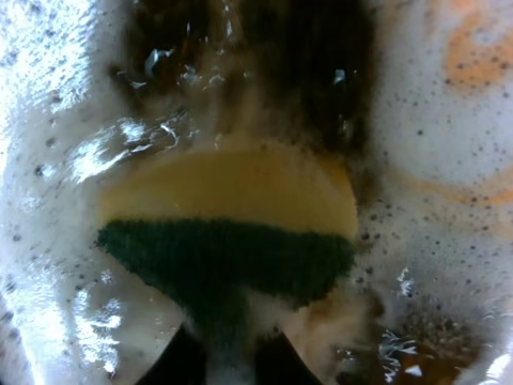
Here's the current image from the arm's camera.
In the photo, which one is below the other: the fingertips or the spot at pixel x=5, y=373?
In the photo, the spot at pixel x=5, y=373 is below the fingertips.
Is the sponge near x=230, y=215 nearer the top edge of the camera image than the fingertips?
Yes.
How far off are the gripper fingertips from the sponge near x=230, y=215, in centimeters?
My estimate: 3.7 centimeters.
